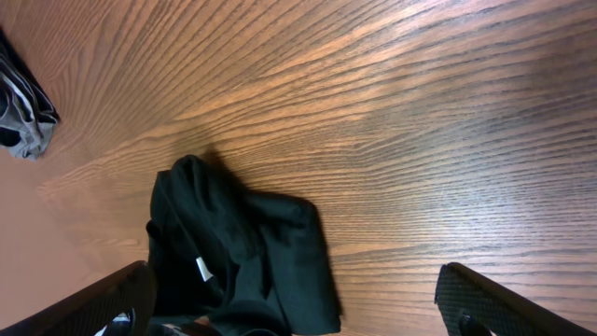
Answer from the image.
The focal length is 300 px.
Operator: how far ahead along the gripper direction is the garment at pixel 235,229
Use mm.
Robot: 161
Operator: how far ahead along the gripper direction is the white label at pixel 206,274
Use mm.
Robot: 177
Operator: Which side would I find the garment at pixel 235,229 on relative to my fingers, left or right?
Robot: left
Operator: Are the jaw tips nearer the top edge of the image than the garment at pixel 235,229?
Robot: no
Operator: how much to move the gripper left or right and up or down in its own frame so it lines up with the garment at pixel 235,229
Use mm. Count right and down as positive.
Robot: -57, 99
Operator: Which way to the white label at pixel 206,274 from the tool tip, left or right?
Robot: left
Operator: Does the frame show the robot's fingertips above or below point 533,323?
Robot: above
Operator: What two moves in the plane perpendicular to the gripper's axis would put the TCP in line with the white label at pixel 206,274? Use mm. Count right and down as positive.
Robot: -98, 172
